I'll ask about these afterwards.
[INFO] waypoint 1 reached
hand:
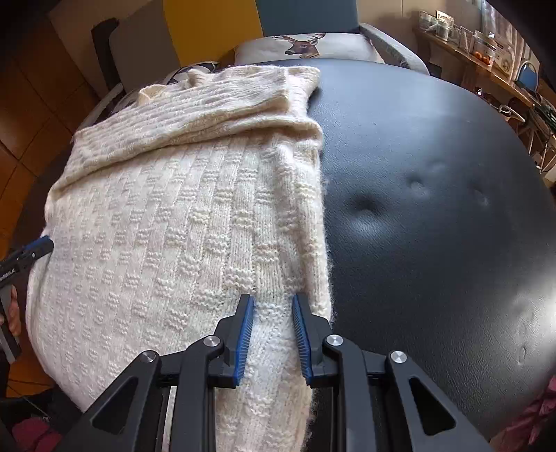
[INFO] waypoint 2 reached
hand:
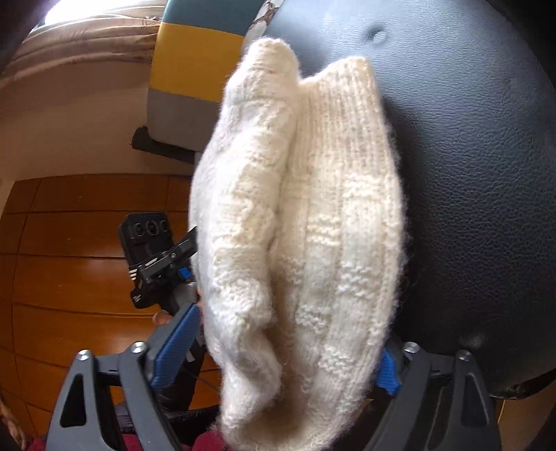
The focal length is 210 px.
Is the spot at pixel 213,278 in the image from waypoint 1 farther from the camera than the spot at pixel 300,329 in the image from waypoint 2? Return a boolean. true
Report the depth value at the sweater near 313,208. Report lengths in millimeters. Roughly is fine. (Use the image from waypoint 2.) 82 mm
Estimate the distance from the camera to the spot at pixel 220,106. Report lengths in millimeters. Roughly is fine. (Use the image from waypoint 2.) 819 mm
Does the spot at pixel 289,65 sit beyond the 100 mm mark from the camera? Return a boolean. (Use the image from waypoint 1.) true
